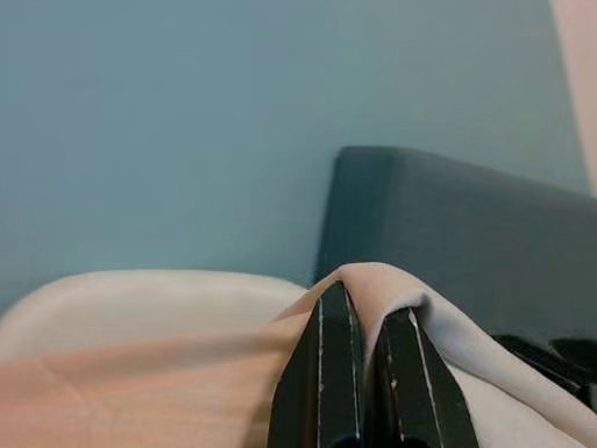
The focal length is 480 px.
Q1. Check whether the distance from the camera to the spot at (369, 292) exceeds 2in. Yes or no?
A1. yes

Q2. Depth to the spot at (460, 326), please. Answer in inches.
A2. Depth: 3.9in.

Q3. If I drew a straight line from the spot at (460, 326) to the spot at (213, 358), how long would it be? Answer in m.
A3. It comes to 0.053m.

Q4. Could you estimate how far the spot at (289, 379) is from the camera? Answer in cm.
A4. I'd say 7.9cm.

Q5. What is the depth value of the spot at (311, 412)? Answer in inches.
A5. I'd say 2.8in.

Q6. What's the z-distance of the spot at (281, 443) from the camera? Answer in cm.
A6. The camera is 6.9cm from the spot at (281, 443).

